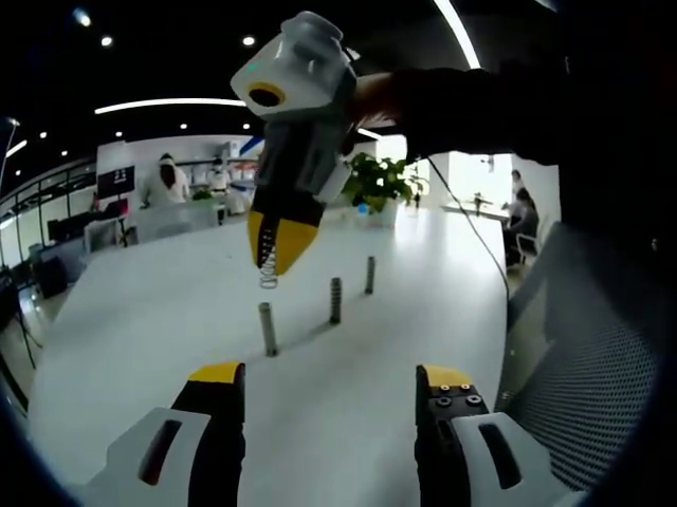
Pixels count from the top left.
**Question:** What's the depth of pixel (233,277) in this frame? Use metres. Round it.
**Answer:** Approx. 0.42 m

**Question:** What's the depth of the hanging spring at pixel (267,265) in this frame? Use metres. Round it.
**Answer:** Approx. 0.18 m

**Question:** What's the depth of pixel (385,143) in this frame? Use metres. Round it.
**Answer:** Approx. 4.80 m

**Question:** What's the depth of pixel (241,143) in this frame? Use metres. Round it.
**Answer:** Approx. 4.34 m

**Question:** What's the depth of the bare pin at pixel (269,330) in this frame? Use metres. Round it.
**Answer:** Approx. 0.20 m

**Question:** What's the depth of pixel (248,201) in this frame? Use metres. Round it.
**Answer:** Approx. 2.79 m

